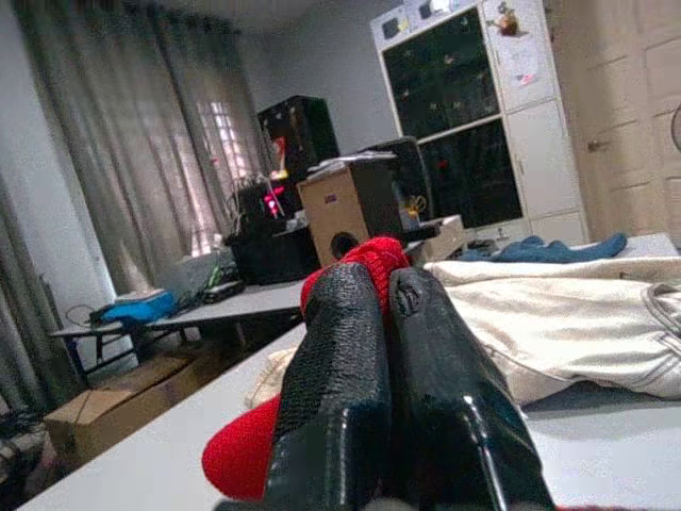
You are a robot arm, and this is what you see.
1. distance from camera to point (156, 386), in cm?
Roughly 124.0 cm from the viewpoint.
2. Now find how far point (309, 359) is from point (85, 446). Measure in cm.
About 134.1 cm.
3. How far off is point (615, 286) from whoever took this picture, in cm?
It's 44.8 cm away.
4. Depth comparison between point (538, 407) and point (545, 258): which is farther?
It's point (545, 258).
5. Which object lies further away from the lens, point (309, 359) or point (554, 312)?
Point (554, 312), I'd say.
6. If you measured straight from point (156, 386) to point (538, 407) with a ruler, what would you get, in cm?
Around 112.3 cm, point to point.
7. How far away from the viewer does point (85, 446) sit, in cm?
112.0 cm.
